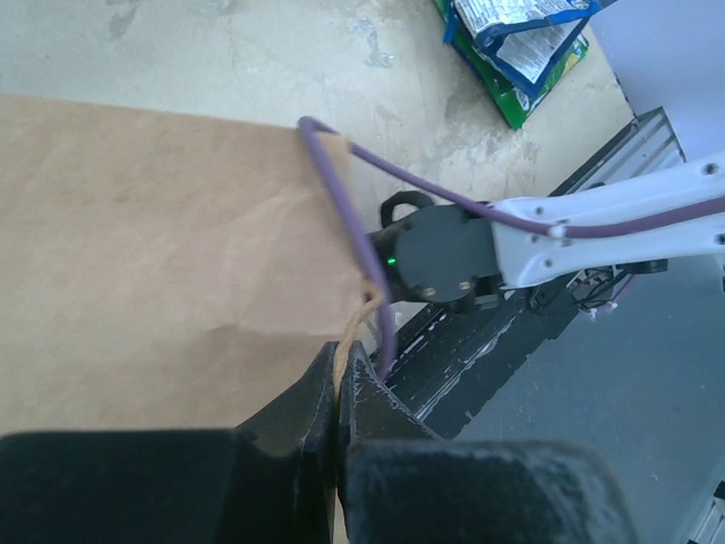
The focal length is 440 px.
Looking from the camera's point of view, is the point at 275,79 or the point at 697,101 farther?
the point at 697,101

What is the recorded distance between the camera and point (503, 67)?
465 mm

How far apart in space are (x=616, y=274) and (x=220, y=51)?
0.53 metres

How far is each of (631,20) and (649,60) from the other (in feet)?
0.21

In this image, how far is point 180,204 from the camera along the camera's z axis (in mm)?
220

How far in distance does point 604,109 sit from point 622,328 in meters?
0.31

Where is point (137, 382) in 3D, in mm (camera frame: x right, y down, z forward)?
(-105, 48, 199)

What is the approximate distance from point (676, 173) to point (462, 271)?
0.12 meters

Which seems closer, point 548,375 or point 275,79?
point 275,79

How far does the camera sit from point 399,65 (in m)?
0.48

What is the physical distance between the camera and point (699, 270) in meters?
0.68

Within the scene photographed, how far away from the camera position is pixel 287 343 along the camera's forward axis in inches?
8.22

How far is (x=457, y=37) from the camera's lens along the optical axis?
1.631ft

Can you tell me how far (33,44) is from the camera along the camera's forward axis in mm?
343

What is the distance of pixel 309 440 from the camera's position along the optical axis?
71 millimetres

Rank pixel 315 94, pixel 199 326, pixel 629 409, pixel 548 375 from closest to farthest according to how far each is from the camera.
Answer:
pixel 199 326
pixel 315 94
pixel 548 375
pixel 629 409

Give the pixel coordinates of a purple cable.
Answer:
(347, 214)

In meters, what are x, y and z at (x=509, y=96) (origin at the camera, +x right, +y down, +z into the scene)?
(0.166, -0.210, 0.516)
